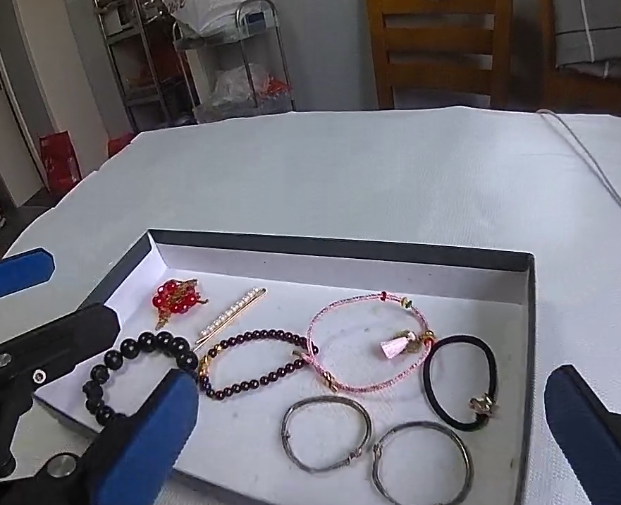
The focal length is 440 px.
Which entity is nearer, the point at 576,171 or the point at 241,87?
the point at 576,171

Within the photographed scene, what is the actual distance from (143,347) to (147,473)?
22.0 centimetres

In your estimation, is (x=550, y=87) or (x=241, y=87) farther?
(x=241, y=87)

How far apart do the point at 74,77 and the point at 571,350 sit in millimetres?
2633

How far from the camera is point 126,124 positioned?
249.7cm

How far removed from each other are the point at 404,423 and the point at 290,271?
0.14 meters

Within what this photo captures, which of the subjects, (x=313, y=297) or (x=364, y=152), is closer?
(x=313, y=297)

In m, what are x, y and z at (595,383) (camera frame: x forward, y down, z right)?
(0.192, 0.073, 0.154)

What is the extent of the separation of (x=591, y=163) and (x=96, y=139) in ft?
8.43

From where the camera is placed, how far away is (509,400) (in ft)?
0.66

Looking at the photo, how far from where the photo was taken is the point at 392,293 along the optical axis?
284 mm

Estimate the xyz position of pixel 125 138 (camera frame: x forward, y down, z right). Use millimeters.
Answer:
(2403, -680, -1140)

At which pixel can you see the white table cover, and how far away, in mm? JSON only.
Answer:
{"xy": [373, 173], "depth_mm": 422}

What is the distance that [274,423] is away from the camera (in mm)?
225

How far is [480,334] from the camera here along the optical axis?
240 millimetres

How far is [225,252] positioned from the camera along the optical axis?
1.063ft

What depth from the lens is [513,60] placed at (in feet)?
3.16

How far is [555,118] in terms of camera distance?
44.8cm
